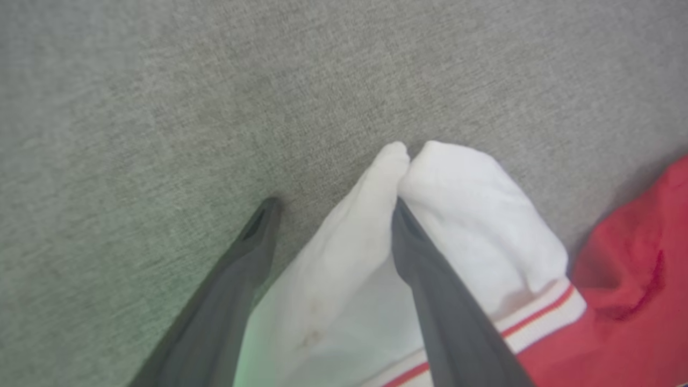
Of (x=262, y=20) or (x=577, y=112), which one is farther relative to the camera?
(x=577, y=112)

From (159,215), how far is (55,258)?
0.04 metres

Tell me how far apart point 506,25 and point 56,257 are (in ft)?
0.57

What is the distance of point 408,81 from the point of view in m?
0.10

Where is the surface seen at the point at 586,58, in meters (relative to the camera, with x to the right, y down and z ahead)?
(0.101, -0.052, 0.104)

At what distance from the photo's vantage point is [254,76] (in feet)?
0.28

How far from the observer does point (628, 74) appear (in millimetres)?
108

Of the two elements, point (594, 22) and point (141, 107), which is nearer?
point (141, 107)

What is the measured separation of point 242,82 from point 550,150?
120mm

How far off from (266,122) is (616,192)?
151 mm

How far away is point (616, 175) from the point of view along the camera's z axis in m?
0.11

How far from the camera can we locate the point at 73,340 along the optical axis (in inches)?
3.22

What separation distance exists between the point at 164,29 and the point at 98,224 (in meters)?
0.07

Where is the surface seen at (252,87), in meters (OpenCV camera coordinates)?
(-0.029, -0.031, 0.085)

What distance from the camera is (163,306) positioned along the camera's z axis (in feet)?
0.28

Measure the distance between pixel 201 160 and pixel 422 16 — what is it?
0.09 m

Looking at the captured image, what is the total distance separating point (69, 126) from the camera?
0.254 ft

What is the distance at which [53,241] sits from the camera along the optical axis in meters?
0.08

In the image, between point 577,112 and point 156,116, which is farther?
point 577,112

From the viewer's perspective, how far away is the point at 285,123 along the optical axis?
88 mm

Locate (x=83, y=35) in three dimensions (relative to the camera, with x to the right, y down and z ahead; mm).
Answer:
(-80, -46, 77)
